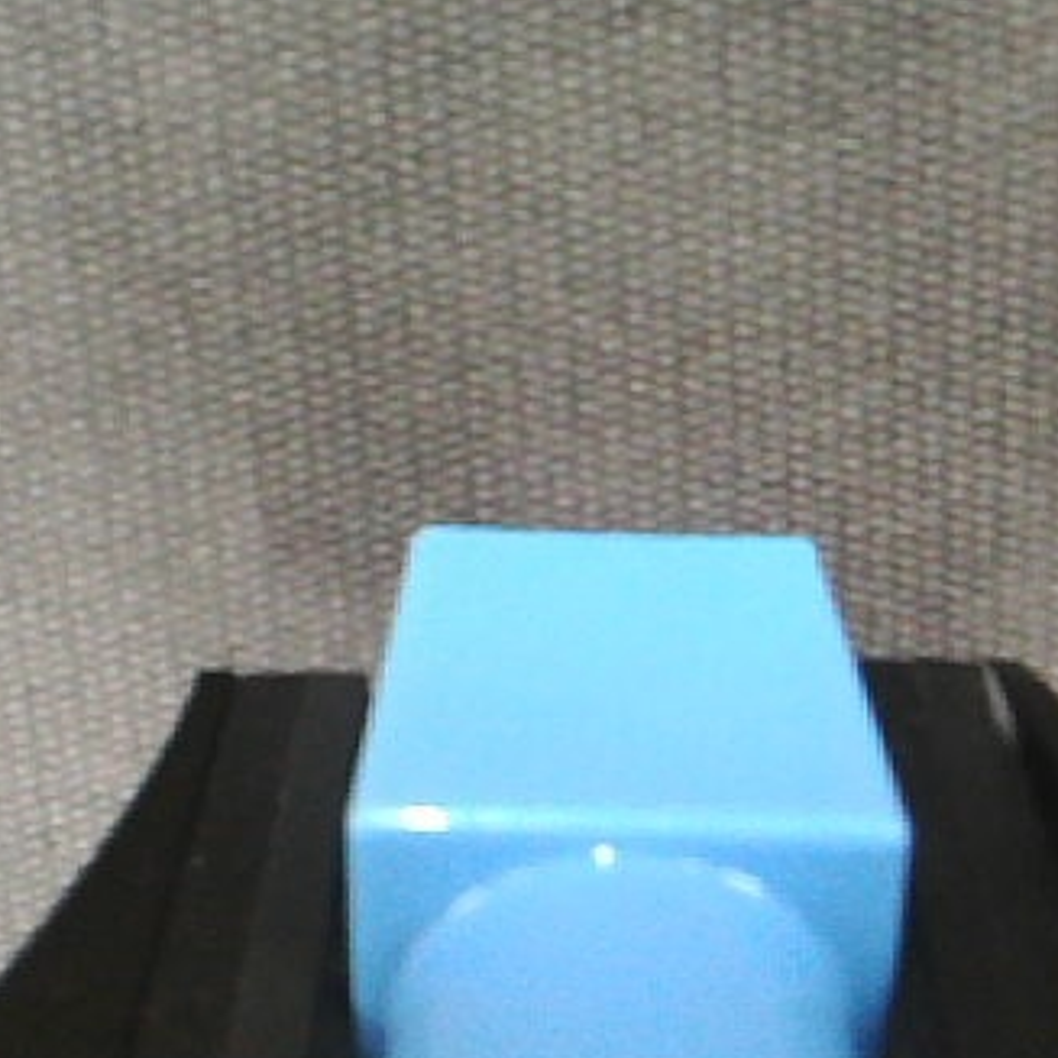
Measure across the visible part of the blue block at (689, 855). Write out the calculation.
Actual size ≈ 2.7 cm
Opposite edges: (351, 855), (907, 855)
Size in the image = 907 - 351 = 556 px
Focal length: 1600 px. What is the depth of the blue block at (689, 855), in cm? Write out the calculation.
Distance from the camera = focal length · actual size / size in the image = 1600 · 2.7 / 556 = 7.8 cm
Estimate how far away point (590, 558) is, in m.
0.10
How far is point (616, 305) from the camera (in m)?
0.15
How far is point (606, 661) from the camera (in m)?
0.09
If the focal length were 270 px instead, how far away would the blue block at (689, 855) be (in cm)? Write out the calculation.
Distance from the camera = focal length · actual size / size in the image = 270 · 2.7 / 556 = 1.3 cm
